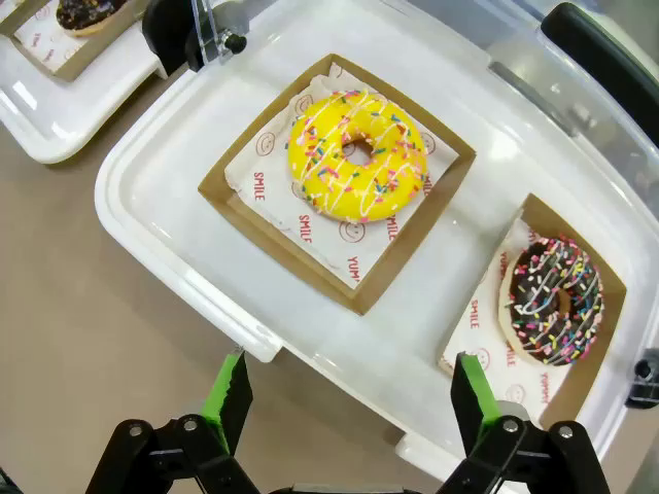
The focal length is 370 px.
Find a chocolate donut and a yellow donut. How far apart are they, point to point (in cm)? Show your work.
Chocolate donut: pixel (550, 295), depth ≈ 21.7 cm
Yellow donut: pixel (346, 190), depth ≈ 22.1 cm
Gap across the image ≈ 15.2 cm
Depth gap = 22.1 - 21.7 = 0.4 cm
Straight-line distance = √(gap across the image² + depth gap²) = √(15.2² + 0.4²) = 15.2 cm
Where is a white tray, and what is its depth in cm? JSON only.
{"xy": [378, 355], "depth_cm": 23.9}
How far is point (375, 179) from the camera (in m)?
0.222
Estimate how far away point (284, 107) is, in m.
0.241
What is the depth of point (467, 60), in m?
0.280
